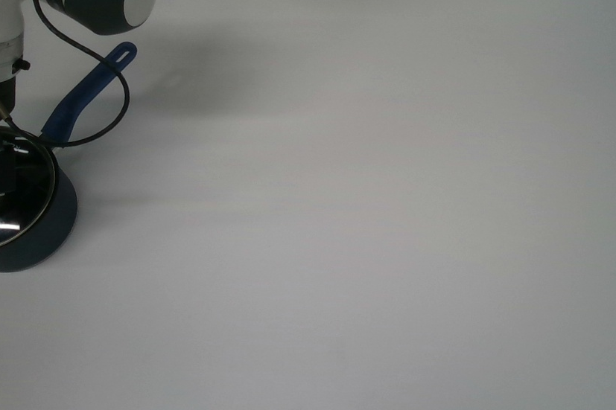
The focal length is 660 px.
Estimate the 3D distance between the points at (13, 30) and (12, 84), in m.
0.070
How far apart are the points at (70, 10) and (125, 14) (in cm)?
5.6
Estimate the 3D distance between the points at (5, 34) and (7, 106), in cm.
9.4
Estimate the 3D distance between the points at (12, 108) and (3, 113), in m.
0.013
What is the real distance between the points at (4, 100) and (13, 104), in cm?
2.3
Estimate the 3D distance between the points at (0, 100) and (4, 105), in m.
0.009
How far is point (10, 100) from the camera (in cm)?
70.1
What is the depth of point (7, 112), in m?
0.704
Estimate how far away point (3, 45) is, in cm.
63.8
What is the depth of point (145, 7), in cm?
67.8
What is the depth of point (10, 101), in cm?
70.1
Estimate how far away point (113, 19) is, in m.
0.663
